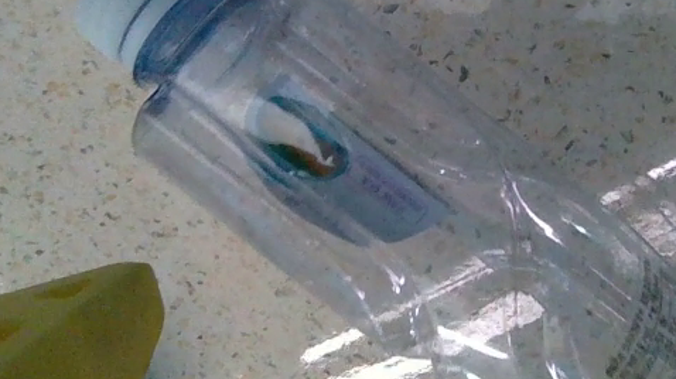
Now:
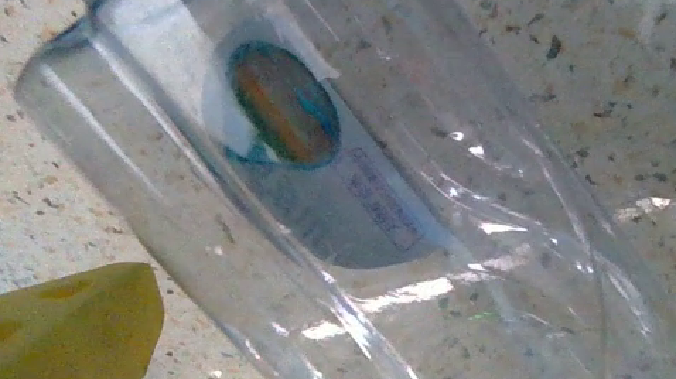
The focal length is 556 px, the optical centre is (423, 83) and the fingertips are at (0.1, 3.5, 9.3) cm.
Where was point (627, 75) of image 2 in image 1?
[516, 90]
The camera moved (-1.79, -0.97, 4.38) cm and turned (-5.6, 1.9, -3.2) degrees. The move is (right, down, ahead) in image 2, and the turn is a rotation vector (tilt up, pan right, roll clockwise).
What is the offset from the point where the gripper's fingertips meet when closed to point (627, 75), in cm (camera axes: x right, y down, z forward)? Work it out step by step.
Match in image 1: (516, 90)
Lens distortion: small
Corrected for the turn = (516, 90) rotated by (5.6, -1.9, 3.2) degrees = (498, 40)
Parallax in x = 498 - 627 = -129 px
Pixels from centre = 498 - 423 = 75 px
Depth = (focal length * move right - pixels from centre * move ahead) / parallax = (556 * (-1.79) - 75 * 4.38) / (-129) = (-995.24 - 328.5) / (-129) = -1323.74 / (-129) = 10.3 cm
Right of the camera = (x - centre x) * depth / focal length = (627 - 423) * 10.3 / 556 = 3.8 cm
Down from the camera = (y - centre y) * depth / focal length = (75 - 83) * 10.3 / 556 = -0.1 cm
Offset = (right, down, depth) - fingertips = (3.8, -0.1, 10.3) - (0.1, 3.5, 9.3) = (3.7, -3.6, 1.0) cm
Would the fingertips close on that exact spot? no
